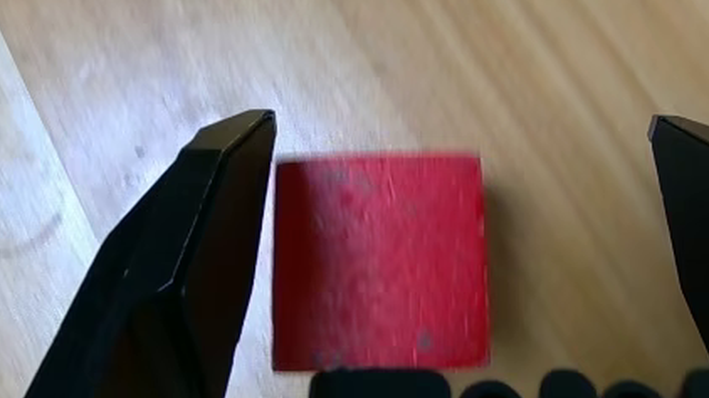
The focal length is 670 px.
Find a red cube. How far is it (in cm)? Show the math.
Pixel: (382, 262)
Endpoints: (274, 263), (487, 259)
Apparent size = sqrt((487 - 274)^2 + (263 - 259)^2) = 213 px
Real size: about 3.9 cm
Depth = focal length * real size / apparent size = 670 * 3.9 / 213 = 12.3 cm
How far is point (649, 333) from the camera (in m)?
0.149
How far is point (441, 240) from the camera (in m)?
0.120
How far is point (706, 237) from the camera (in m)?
0.108
